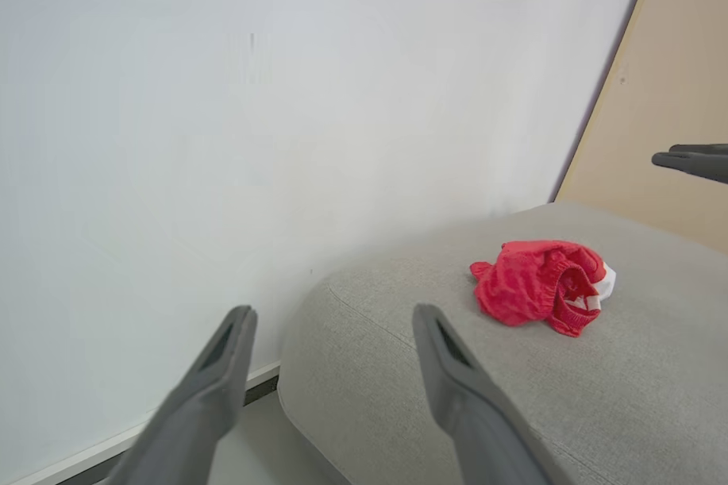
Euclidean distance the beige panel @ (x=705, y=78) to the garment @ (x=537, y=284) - 1039 millimetres
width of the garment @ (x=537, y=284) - 94 millimetres
